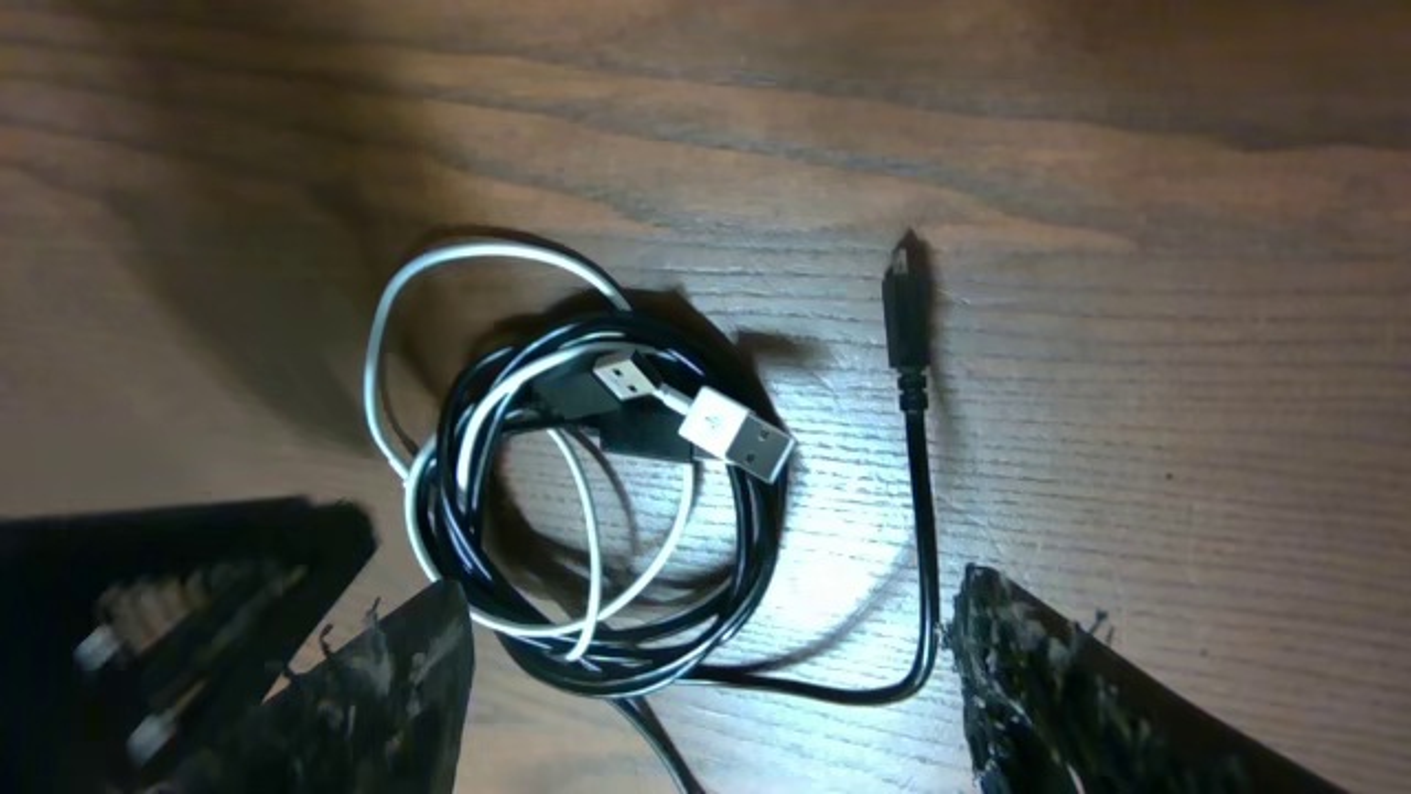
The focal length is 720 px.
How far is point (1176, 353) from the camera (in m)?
0.155
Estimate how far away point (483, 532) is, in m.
0.233
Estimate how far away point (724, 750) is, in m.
0.242
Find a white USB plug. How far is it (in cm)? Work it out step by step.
Pixel: (722, 426)
Edge pixels: (603, 359), (783, 462)
Size in the image = sqrt((783 - 603)^2 + (462 - 359)^2) = 207 px
True size: about 5.2 cm
Distance from the camera = focal length * true size / size in the image = 720 * 5.2 / 207 = 18.1 cm
